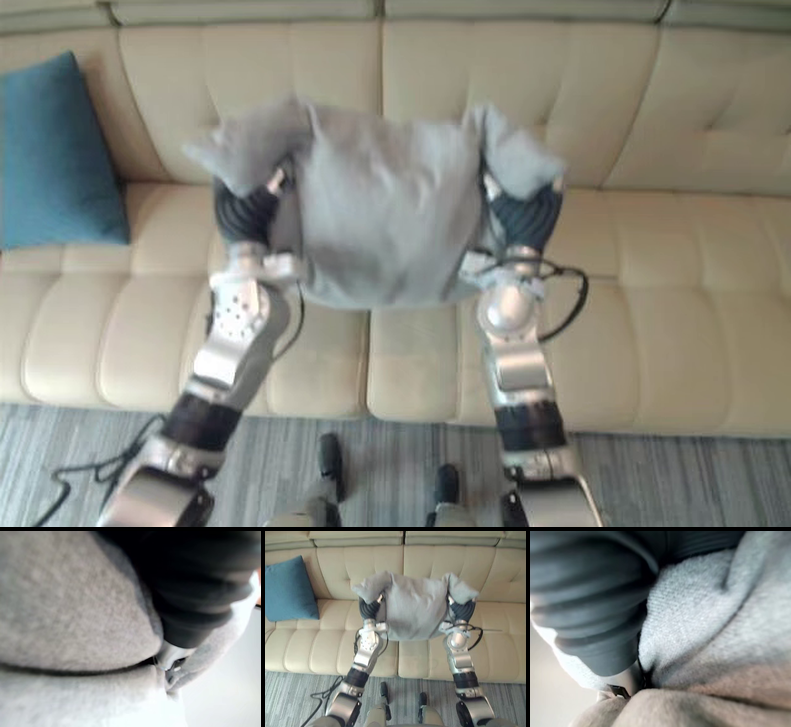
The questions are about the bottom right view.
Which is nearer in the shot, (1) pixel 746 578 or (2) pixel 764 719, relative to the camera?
(2) pixel 764 719

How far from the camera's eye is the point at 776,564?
0.210 feet

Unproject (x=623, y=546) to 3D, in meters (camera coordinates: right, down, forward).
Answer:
(-0.013, -0.034, 0.048)

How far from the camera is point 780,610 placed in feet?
0.205

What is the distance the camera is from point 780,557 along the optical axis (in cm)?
6.3

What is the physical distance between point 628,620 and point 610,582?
19 millimetres

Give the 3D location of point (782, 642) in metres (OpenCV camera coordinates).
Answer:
(0.062, 0.004, 0.062)

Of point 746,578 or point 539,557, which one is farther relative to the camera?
point 746,578

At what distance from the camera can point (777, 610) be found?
0.208ft

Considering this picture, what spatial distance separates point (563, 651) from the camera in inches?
2.54

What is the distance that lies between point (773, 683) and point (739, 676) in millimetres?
16

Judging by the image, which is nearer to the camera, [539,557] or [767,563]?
[539,557]

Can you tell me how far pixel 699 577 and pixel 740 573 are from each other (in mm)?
33

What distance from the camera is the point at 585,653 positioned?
0.208ft

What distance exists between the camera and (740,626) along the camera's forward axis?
0.076 meters

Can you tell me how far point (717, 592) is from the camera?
2.62 inches

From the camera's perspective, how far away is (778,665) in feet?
0.208

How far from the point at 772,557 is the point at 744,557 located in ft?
0.052

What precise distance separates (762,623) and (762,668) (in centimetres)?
2.5

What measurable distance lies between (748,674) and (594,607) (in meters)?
0.090

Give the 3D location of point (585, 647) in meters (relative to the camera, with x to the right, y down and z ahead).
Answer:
(-0.035, 0.007, 0.061)
